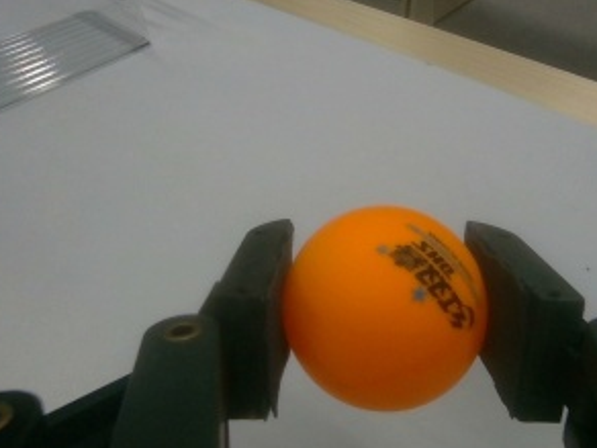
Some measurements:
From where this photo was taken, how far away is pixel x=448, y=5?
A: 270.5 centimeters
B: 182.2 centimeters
B

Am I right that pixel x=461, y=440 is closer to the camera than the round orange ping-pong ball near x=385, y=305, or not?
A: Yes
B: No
B

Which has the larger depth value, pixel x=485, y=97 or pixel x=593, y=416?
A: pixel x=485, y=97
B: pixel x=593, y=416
A

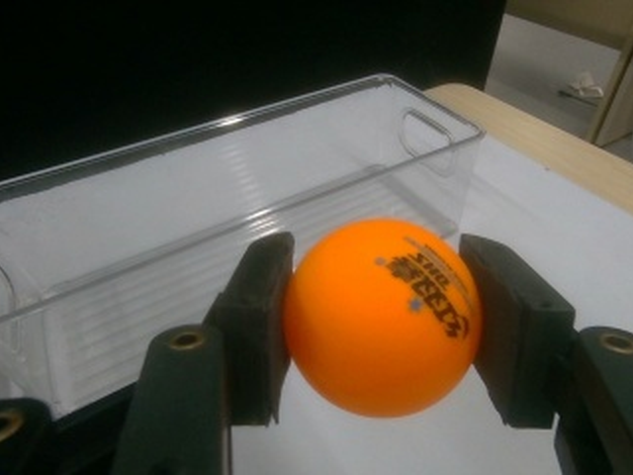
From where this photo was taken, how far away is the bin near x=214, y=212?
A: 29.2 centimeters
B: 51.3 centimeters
A

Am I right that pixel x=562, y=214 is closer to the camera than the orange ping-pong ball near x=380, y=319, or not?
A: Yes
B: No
B

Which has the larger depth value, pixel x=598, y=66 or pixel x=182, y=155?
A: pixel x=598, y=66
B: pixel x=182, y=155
A

